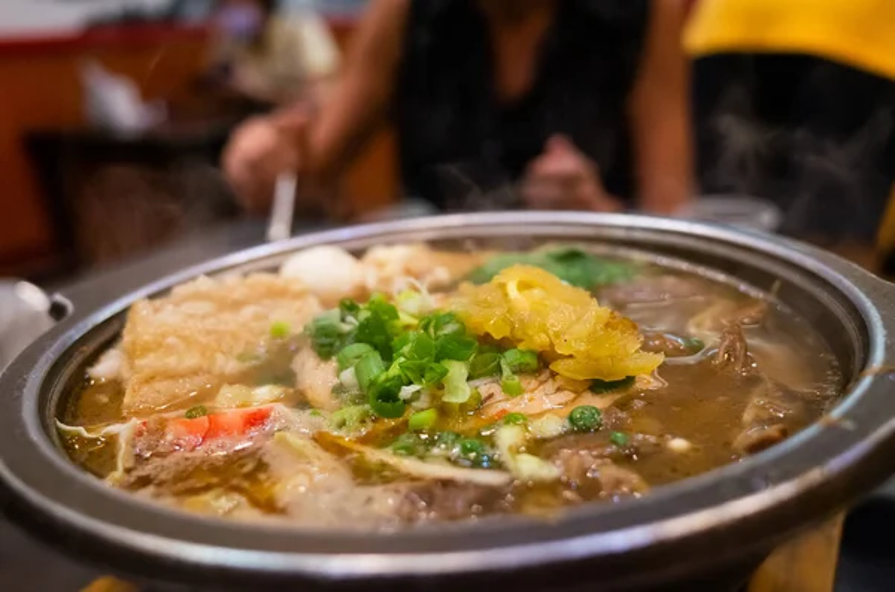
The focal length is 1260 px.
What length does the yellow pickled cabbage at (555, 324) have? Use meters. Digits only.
0.061
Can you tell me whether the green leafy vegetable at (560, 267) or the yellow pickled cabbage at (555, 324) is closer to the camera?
yellow pickled cabbage
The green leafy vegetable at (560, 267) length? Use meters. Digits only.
0.056
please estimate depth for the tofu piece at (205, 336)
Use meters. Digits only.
0.393
